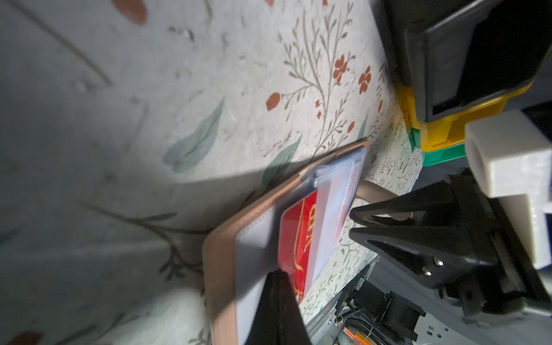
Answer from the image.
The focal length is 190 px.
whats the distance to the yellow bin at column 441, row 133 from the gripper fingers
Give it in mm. The fingertips are 245 mm from the yellow bin at column 441, row 133.
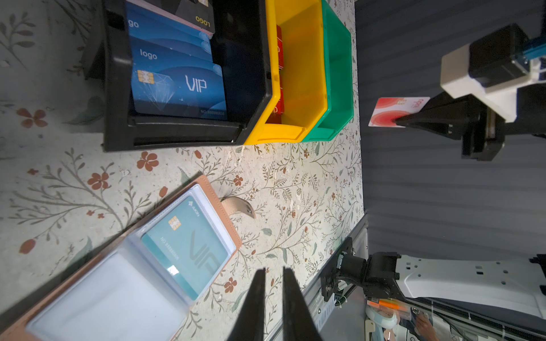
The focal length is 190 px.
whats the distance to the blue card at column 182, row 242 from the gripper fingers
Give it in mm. The fingertips are 126 mm from the blue card at column 182, row 242.
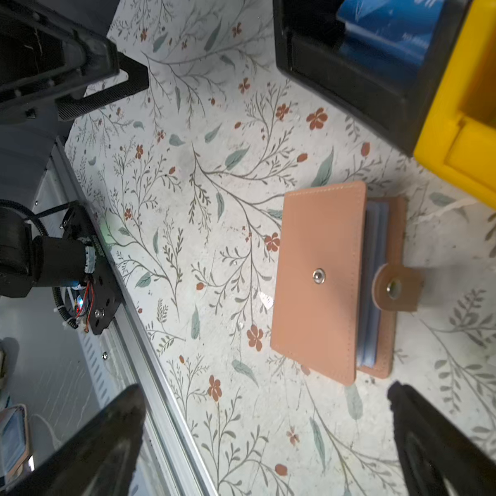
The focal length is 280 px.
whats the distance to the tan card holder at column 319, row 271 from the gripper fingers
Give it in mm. The fingertips are 87 mm from the tan card holder at column 319, row 271.
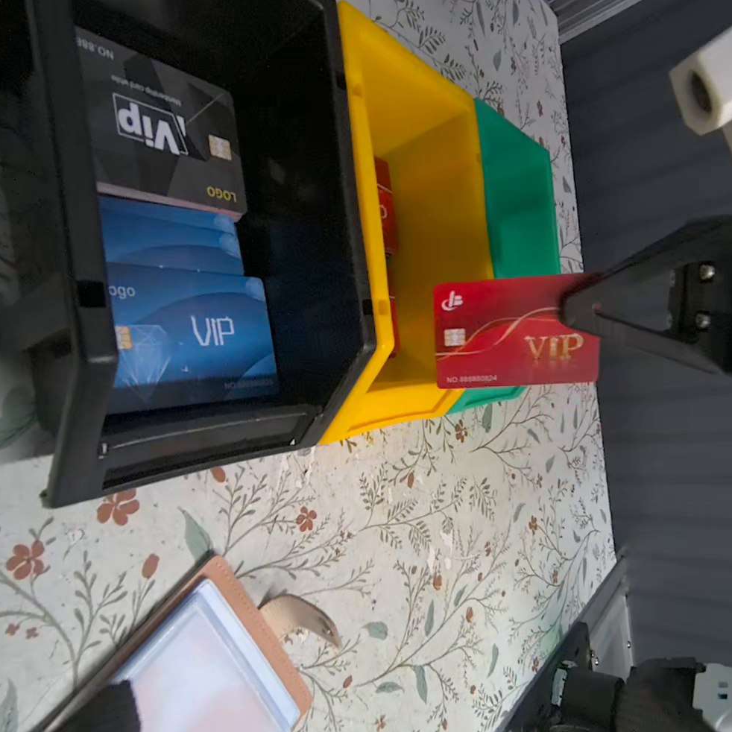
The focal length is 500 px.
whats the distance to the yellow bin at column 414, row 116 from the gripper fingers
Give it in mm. The fingertips are 296 mm from the yellow bin at column 414, row 116.
